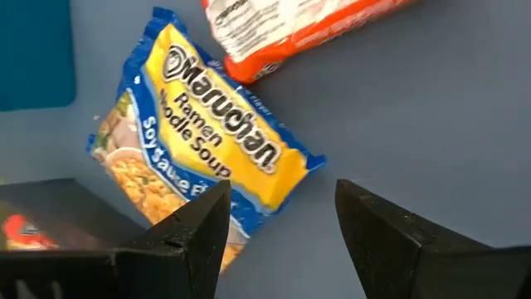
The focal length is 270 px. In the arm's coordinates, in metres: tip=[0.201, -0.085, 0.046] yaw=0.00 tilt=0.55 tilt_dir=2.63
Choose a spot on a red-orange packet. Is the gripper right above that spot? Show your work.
Red-orange packet: pixel (289, 24)
Going straight down, the gripper lands at: (324, 172)
Offset right in the picture ≈ -0.010 m
Offset up in the picture ≈ 0.073 m
Picture right, in the arm's axes = (cos(yaw), sin(yaw)) = (cos(0.00), sin(0.00)) = (1.000, 0.000)
Picture up, in the arm's axes = (-sin(yaw), cos(yaw)) = (0.000, 1.000)
Move = offset right × picture right + offset up × picture up = -0.010 × (1.000, 0.000) + 0.073 × (0.000, 1.000) = (-0.010, 0.073) m
Target = tip + move = (0.201, -0.085) + (-0.010, 0.073) = (0.191, -0.012) m
Length of the move = √((-0.010)² + 0.073²) = 0.074 m
Lined up (within 0.02 m)? 0.074 ≥ 0.02, so no
